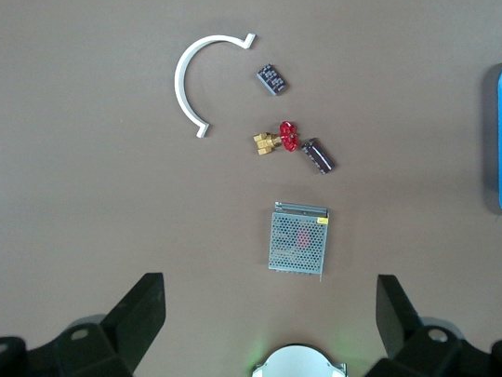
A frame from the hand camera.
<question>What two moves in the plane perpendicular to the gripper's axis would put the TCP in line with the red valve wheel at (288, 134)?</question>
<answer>Right 0.002 m / up 0.062 m.</answer>
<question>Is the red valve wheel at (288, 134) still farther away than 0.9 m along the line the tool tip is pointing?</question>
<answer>No.</answer>
